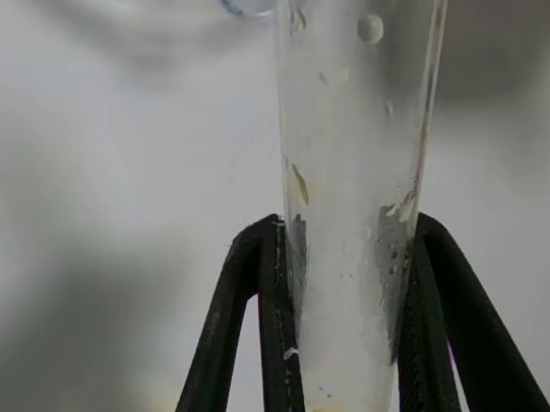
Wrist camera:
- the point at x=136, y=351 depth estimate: 0.207 meters
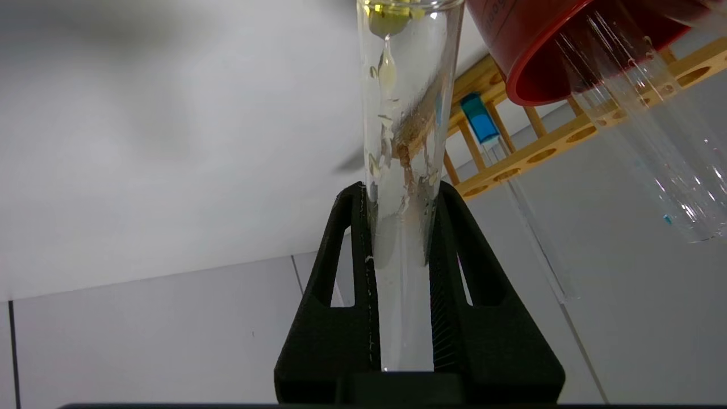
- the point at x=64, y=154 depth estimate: 0.220 meters
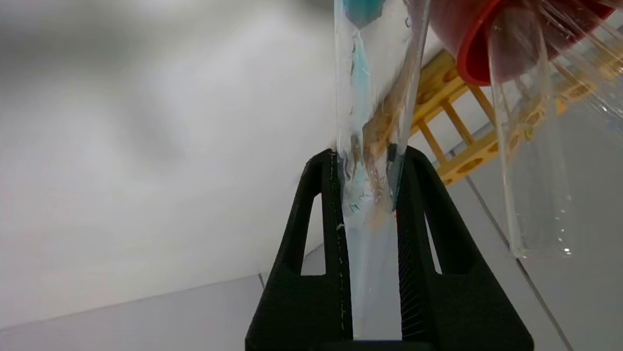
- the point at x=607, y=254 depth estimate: 0.376 meters
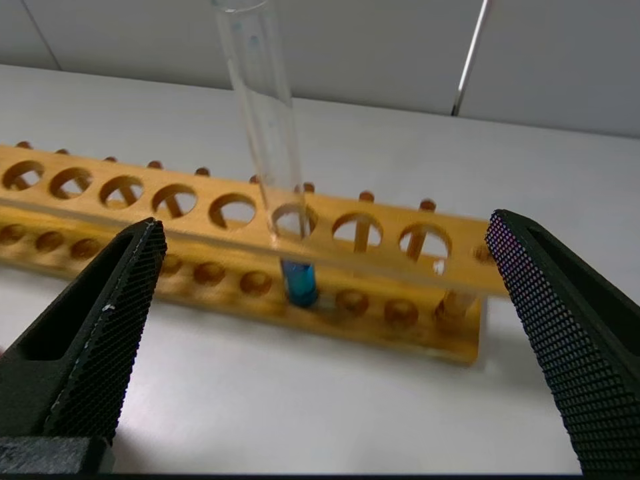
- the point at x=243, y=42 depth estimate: 0.123 meters
